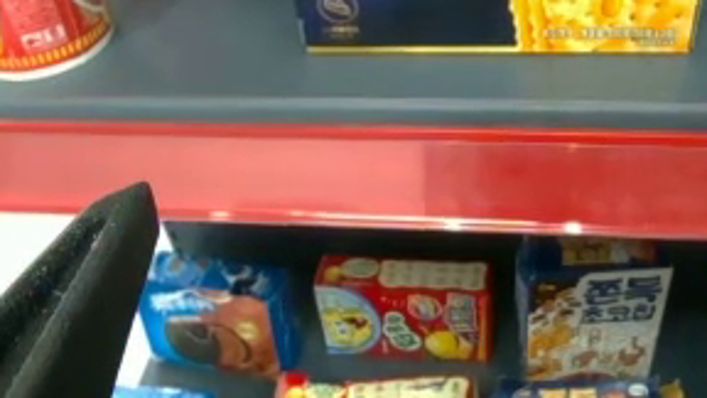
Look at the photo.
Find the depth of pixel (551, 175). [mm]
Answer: 309 millimeters.
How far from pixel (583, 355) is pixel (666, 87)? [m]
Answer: 0.356 meters.
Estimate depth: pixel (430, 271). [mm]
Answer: 659 millimeters.
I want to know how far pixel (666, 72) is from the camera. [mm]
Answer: 316 millimeters.
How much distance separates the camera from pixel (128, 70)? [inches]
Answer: 14.5 inches.
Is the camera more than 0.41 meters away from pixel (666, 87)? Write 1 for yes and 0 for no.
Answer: 0
